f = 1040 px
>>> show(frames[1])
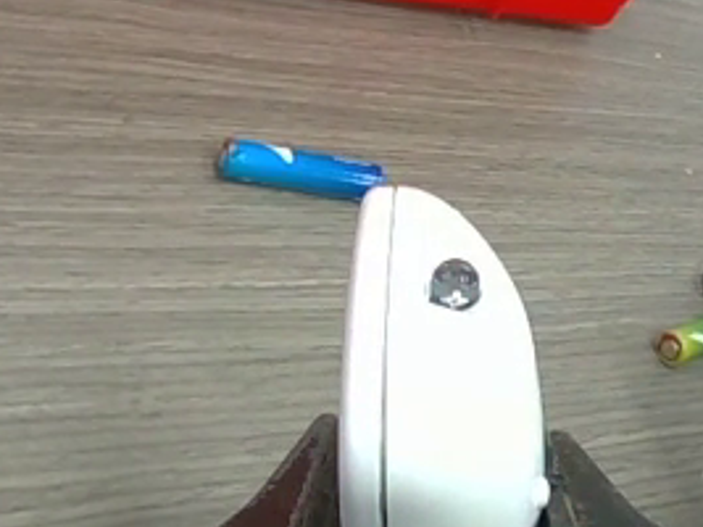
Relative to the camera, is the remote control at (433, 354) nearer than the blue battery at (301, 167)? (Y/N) Y
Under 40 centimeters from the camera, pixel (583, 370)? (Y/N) Y
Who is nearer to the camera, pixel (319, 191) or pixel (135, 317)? Pixel (135, 317)
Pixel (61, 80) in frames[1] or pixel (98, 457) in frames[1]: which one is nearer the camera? Pixel (98, 457) in frames[1]
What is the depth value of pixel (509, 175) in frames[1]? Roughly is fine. 31 centimeters
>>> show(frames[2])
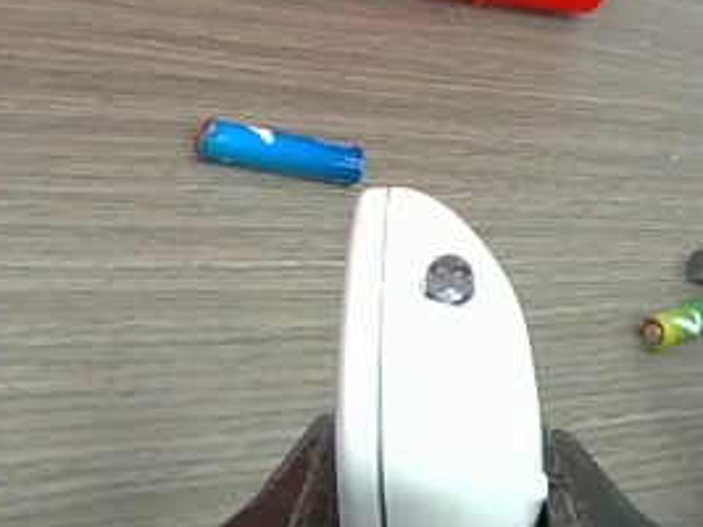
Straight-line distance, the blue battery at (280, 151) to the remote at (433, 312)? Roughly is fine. 18 centimeters
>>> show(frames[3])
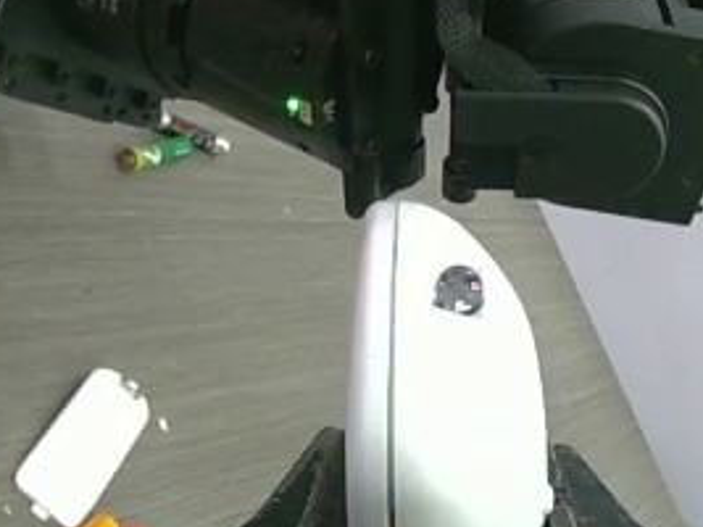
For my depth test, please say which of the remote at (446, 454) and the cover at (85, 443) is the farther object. The cover
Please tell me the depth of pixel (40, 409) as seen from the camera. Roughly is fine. 36 centimeters
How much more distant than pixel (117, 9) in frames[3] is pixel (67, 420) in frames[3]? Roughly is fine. 7 centimeters
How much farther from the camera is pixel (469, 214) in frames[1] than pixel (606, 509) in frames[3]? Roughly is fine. 19 centimeters
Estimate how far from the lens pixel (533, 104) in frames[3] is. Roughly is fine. 25 centimeters
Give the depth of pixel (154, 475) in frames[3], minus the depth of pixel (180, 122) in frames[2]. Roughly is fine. 11 centimeters
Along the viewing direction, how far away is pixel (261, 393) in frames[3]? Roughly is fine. 46 centimeters
